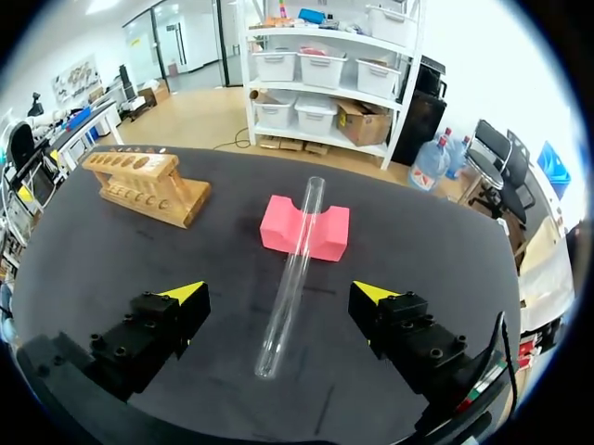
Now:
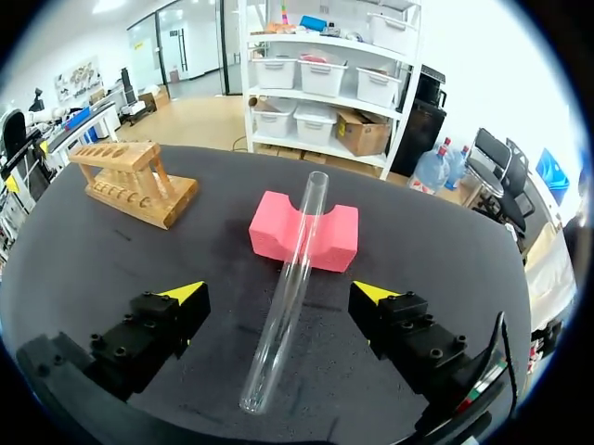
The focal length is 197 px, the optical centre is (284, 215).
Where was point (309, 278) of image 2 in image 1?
[308, 266]
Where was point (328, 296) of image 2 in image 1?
[324, 280]
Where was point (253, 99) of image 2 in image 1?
[254, 92]
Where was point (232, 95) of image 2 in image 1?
[232, 87]
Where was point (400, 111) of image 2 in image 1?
[400, 102]
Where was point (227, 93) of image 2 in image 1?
[227, 84]
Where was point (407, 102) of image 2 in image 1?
[407, 93]
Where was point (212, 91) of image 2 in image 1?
[211, 83]
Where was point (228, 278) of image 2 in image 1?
[243, 268]
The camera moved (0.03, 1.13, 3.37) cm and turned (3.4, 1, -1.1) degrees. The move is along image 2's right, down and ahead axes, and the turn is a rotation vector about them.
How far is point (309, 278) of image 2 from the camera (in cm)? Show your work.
Match in image 1: (308, 266)
Lens distortion: small
With the camera's turn undone = (308, 266) rotated by (-3.4, -1, 1.1) degrees = (304, 279)
Parallax in x = 304 - 309 = -5 px, too small to triangulate
Estimated depth ~ 15.6 cm
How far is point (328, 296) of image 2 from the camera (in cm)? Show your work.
Match in image 1: (324, 280)
Lens distortion: too large to triangulate
Estimated depth ~ 14.7 cm
